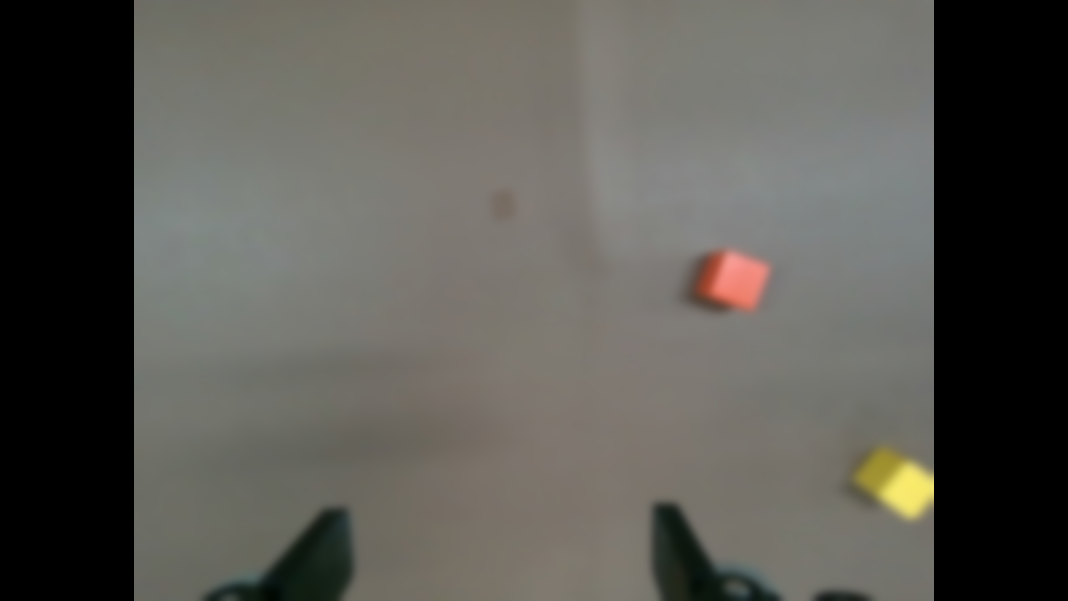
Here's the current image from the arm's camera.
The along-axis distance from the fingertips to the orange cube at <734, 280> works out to 0.367 m.
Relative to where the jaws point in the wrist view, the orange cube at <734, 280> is 0.072 m up.
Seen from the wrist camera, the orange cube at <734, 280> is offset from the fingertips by 0.213 m right.
